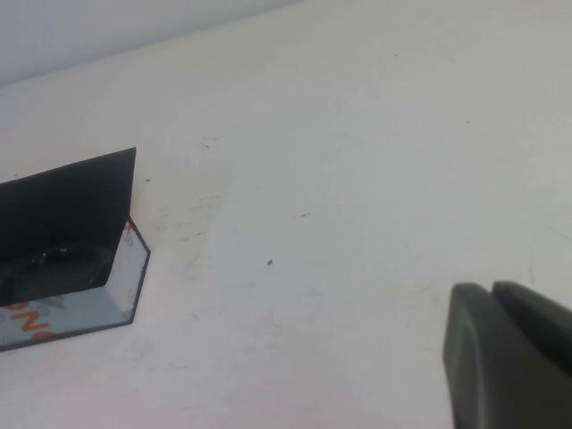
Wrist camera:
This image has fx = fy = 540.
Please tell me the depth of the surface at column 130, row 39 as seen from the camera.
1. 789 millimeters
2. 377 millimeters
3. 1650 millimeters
1
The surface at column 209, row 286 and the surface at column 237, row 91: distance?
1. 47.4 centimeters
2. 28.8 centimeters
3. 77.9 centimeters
2
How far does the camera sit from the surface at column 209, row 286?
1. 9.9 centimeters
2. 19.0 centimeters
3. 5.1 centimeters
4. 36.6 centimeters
4
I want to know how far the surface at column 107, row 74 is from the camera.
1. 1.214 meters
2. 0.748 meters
2
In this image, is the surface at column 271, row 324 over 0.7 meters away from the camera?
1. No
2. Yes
1
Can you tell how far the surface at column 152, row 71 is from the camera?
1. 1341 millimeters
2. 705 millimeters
2
